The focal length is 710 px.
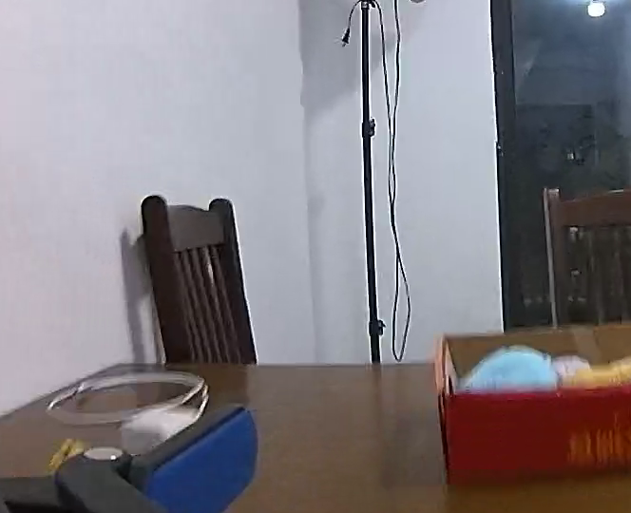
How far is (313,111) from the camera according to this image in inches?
85.89

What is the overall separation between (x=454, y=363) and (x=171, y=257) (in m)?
0.492

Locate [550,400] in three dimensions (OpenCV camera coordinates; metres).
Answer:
(0.156, 0.099, 0.455)

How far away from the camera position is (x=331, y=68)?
7.096ft

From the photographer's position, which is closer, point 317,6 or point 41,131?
point 41,131

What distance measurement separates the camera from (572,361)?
645mm

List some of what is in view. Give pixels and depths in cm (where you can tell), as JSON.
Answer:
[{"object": "white cable", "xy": [126, 397]}, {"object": "red cardboard box", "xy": [583, 440], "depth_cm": 45.4}]

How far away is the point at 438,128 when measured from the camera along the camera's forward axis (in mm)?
2123

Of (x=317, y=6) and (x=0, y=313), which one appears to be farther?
(x=317, y=6)

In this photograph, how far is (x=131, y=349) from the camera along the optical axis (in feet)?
3.489

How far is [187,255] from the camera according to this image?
1195mm

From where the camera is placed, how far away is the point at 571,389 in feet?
1.497

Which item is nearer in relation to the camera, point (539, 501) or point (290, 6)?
point (539, 501)

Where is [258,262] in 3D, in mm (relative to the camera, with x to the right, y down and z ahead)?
(-140, 15, 1718)

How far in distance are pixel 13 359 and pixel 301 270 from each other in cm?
140.5

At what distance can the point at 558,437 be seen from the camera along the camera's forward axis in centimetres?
45.7

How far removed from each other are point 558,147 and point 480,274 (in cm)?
48.9

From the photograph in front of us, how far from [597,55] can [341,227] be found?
3.287 feet
